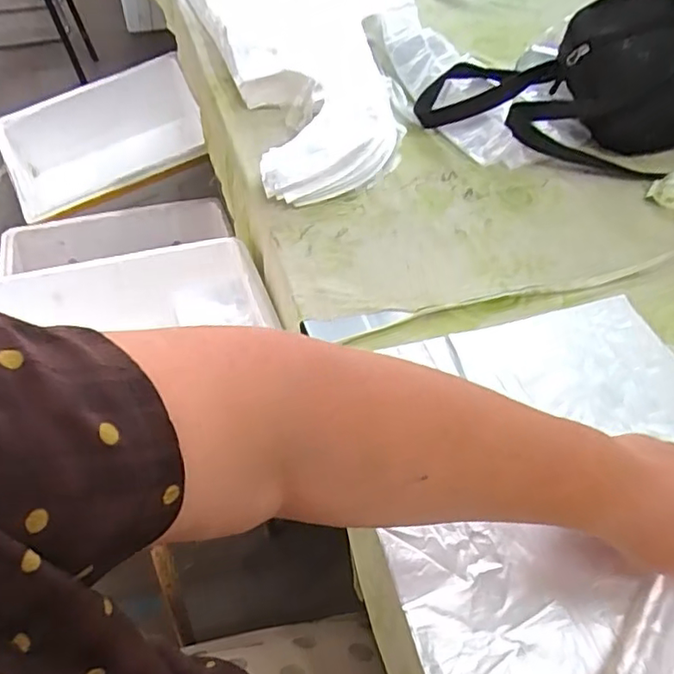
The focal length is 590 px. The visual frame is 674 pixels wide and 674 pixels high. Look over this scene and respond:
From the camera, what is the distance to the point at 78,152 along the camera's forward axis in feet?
5.461

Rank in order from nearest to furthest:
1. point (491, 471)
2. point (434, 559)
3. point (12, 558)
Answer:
point (12, 558) → point (491, 471) → point (434, 559)

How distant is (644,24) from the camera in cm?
77.4

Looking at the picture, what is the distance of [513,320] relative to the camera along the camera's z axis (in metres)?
0.571

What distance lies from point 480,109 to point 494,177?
0.091 metres

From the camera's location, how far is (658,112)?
0.756 metres

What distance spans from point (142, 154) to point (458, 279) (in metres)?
1.479

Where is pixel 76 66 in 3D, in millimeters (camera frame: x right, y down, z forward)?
(-1041, -1061, 2325)

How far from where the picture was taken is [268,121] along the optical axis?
2.813ft

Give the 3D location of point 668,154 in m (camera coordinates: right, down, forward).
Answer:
(0.389, -0.213, 0.767)

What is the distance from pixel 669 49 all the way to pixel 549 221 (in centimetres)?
27.2

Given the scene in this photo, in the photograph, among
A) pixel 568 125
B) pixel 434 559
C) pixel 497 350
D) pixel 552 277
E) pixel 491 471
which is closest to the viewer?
pixel 491 471

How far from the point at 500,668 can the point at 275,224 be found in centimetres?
49.6

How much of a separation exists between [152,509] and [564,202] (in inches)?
24.96

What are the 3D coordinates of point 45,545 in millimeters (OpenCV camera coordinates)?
(-94, 67, 175)

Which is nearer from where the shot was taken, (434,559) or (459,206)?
(434,559)

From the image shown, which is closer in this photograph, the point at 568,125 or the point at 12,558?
the point at 12,558

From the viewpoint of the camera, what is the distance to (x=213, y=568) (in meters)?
1.051

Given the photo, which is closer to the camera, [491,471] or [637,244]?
[491,471]

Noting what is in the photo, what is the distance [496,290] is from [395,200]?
0.176 meters

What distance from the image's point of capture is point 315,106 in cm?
76.8

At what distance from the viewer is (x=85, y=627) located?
0.204 m

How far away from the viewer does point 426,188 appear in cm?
72.2
